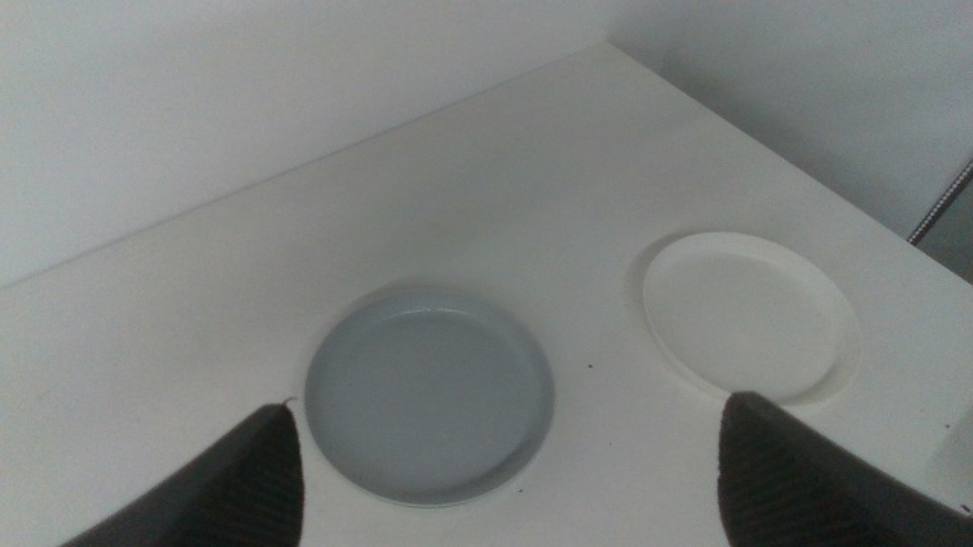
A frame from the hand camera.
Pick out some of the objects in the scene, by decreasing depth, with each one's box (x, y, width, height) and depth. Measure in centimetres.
- white plate: [643, 232, 217, 171], 60.1 cm
- gray plate: [306, 290, 247, 216], 52.7 cm

